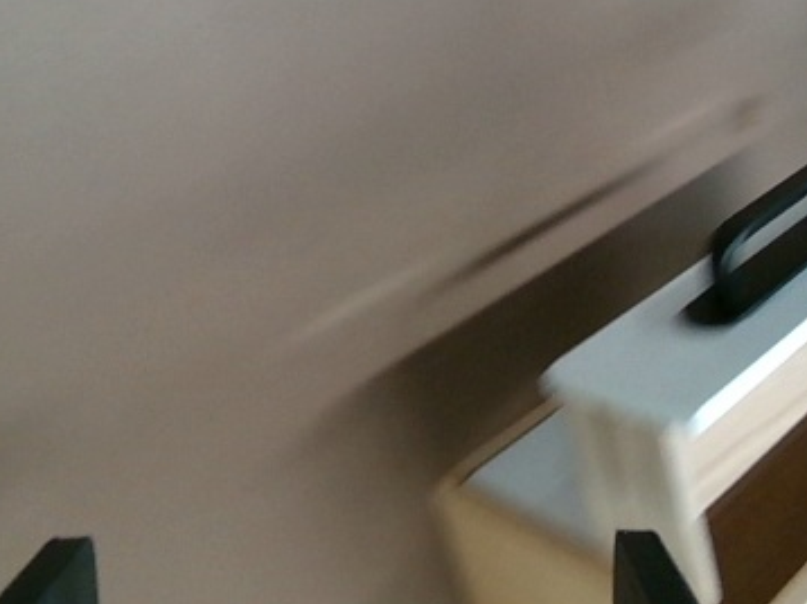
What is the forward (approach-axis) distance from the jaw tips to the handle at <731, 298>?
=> 223 mm
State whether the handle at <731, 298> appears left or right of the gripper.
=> right
